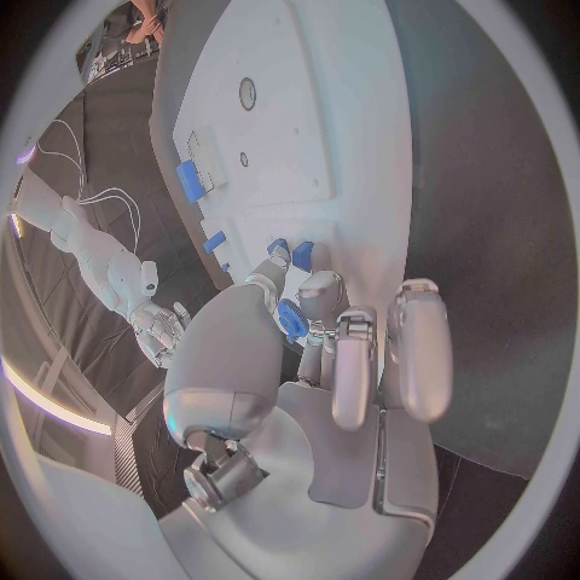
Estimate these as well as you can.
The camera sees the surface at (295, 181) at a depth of 0.113m.
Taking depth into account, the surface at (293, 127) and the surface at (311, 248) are 0.075m apart.
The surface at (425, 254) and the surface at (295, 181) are 0.101m apart.
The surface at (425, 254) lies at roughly 0.085m from the camera.
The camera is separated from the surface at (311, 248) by 0.131m.
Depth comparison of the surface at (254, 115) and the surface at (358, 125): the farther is the surface at (254, 115).
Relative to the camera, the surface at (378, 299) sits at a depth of 0.126m.
